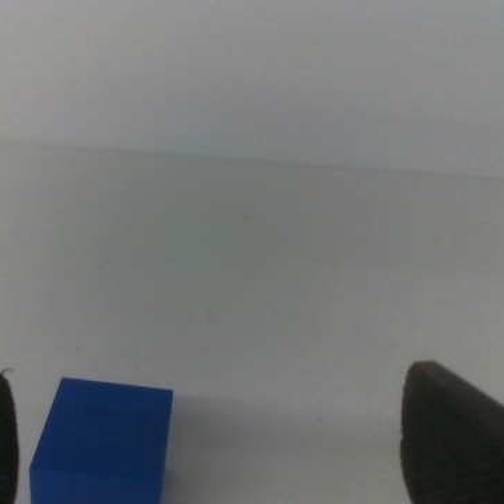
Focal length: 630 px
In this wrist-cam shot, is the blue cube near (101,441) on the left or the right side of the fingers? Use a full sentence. The side of the gripper that the blue cube near (101,441) is on is the left.
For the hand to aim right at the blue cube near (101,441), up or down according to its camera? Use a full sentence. In the camera picture, the jaws need to travel toward the blue cube near (101,441) by going down.
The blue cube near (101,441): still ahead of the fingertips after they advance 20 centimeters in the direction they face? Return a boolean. False
